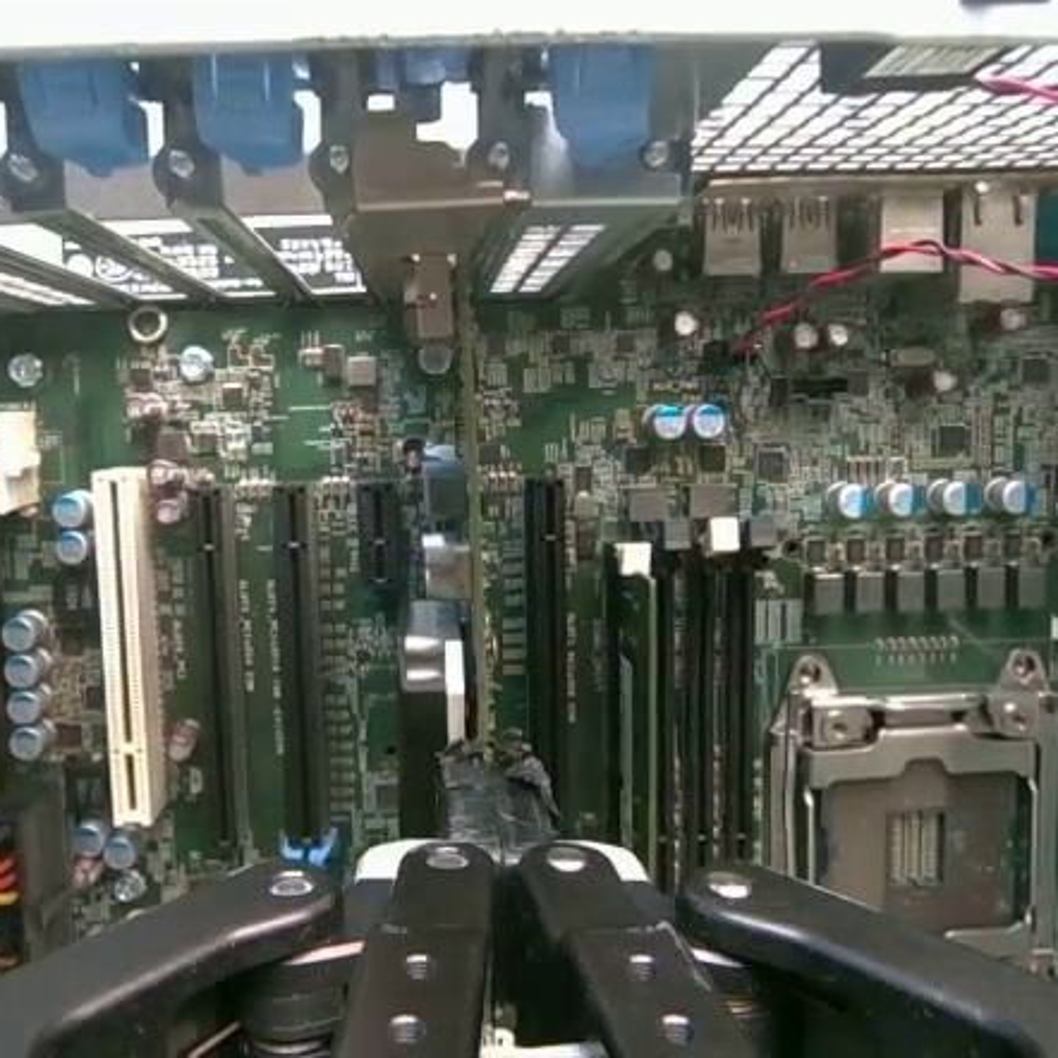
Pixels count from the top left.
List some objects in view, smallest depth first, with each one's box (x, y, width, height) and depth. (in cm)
blue plastic latch: [17, 60, 131, 117]; 10.8 cm
blue plastic latch: [548, 45, 108, 123]; 10.9 cm
blue plastic latch: [191, 53, 111, 119]; 11.0 cm
white expansion slot: [91, 467, 77, 361]; 22.0 cm
black expansion slot: [522, 479, 48, 313]; 23.0 cm
black expansion slot: [357, 481, 48, 110]; 23.0 cm
blue plastic latch: [280, 828, 60, 41]; 23.2 cm
black expansion slot: [187, 488, 67, 364]; 23.2 cm
black expansion slot: [270, 484, 58, 359]; 23.7 cm
black expansion slot: [680, 548, 38, 326]; 23.8 cm

